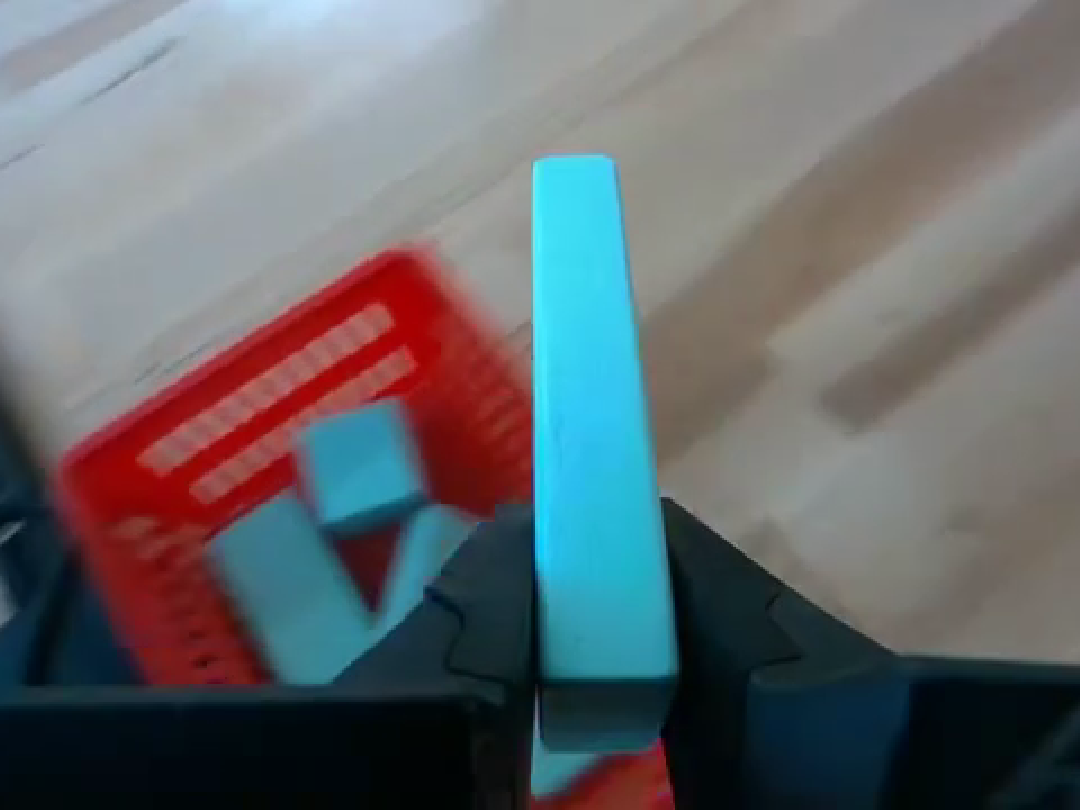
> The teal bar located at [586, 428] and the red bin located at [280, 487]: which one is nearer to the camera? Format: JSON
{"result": "teal bar"}
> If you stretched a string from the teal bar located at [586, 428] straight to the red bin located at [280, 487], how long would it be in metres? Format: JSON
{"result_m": 0.154}
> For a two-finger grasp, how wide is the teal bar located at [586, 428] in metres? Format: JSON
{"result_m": 0.015}
